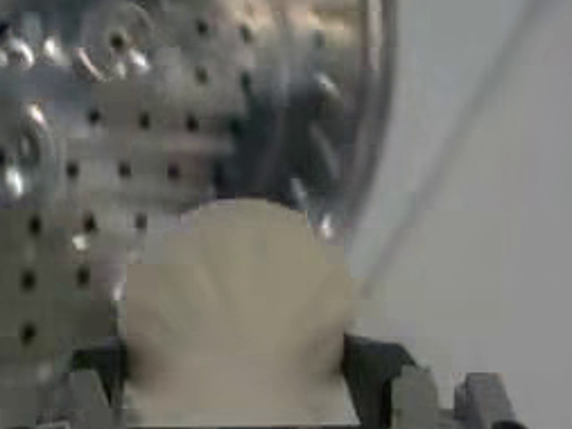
<question>Is pixel x=392, y=19 located more distant from the camera compared to pixel x=310, y=260?</question>
<answer>yes</answer>
<question>distance from pixel x=548, y=39 to pixel x=527, y=344? Report lengths in millimetres.</question>
<answer>320 mm</answer>
<question>Estimate how far from the lens pixel x=548, y=138 is. Report lengths in millimetres.</question>
<answer>609 mm</answer>
<question>How far is pixel x=548, y=39 from where the picture was taken? Report lengths in millimetres.</question>
<answer>691 mm</answer>
<question>Tell me the distance from the viewpoint to pixel x=527, y=344. Report lengths in millimetres.</question>
<answer>496 mm</answer>
<question>In this picture, how far from the camera is pixel x=333, y=95? Report lengths in millimetres.</question>
<answer>339 mm</answer>
